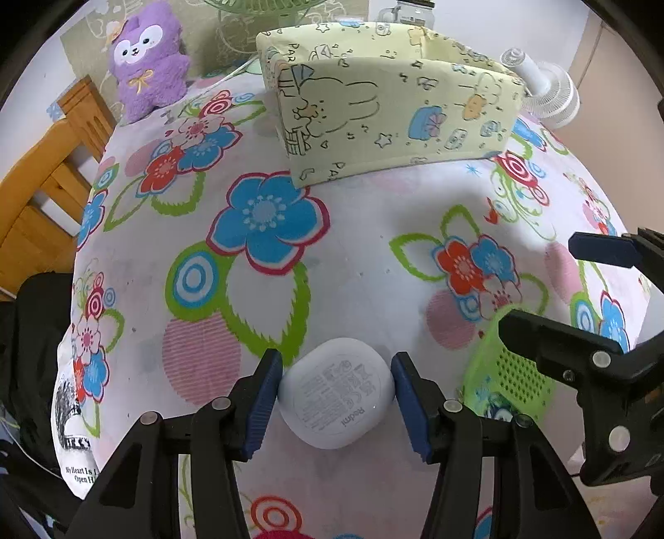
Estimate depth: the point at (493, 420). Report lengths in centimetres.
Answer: around 6.8 centimetres
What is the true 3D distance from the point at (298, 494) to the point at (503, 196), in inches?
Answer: around 10.9 inches
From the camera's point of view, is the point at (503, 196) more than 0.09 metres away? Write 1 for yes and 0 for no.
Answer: 1
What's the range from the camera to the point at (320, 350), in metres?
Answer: around 0.111 metres
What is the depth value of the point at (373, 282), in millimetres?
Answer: around 153 millimetres
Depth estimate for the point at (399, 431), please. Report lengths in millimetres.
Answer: around 122 millimetres
